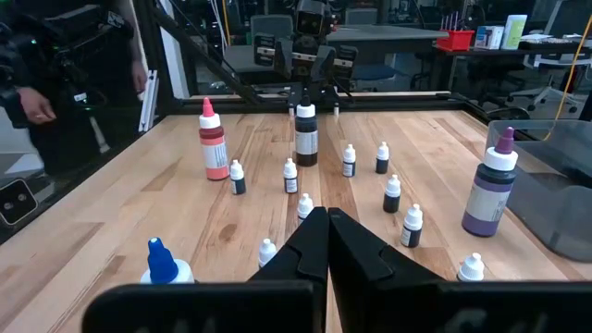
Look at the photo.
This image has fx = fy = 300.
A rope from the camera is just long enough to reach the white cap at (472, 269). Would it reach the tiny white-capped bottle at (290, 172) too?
No.
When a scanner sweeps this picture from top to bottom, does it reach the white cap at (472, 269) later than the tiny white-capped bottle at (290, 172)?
Yes.
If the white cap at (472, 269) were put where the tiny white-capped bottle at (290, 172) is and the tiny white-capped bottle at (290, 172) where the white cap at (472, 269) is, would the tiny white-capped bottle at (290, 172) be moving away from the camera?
No.
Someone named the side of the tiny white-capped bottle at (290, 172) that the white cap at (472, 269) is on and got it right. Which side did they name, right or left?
Right.
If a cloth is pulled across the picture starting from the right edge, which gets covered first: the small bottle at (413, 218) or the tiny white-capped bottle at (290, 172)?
The small bottle.
